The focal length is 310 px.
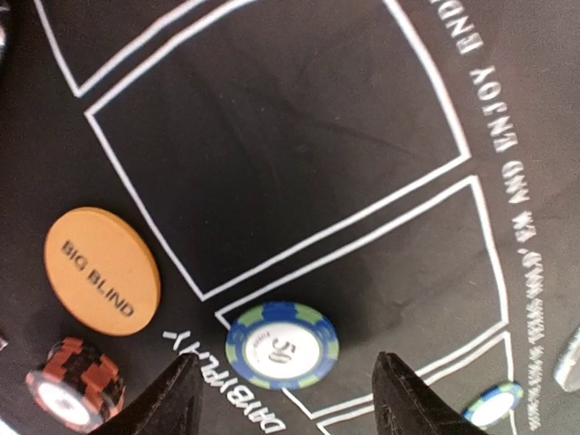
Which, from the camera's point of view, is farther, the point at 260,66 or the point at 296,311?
the point at 296,311

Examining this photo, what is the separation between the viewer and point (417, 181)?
0.086 metres

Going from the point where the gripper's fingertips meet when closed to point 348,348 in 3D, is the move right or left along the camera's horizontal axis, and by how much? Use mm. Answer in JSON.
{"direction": "right", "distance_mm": 22}

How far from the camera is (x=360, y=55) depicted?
0.246 feet

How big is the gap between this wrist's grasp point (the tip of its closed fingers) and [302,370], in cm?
1.1

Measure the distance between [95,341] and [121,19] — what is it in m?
0.120

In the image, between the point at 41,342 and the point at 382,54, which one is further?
the point at 41,342

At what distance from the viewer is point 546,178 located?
0.277 feet

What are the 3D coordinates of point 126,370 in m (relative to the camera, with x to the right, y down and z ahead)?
(-0.069, 0.067, 0.109)

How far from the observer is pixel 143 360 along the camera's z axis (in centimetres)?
10.7

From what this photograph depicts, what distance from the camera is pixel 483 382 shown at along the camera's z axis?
0.374ft

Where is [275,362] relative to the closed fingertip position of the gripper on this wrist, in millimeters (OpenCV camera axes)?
(-5, 1, 8)

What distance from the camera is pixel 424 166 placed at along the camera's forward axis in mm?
84

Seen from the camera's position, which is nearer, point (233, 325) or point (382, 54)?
point (382, 54)

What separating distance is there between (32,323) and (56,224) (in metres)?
0.064

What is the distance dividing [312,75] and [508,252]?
92mm

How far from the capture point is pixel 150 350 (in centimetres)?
10.5

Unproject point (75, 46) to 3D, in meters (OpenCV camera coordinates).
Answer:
(-0.067, -0.053, 0.072)

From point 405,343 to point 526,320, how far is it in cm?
6.1

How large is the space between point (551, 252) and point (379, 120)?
3.65 inches

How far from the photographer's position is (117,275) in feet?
0.302

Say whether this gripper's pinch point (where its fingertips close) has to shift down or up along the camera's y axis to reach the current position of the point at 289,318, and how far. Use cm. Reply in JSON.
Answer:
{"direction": "up", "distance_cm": 1.8}

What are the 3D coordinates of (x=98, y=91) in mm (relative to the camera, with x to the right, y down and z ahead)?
(-57, -37, 77)

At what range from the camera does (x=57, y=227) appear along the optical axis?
3.46 inches

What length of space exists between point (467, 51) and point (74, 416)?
0.653ft
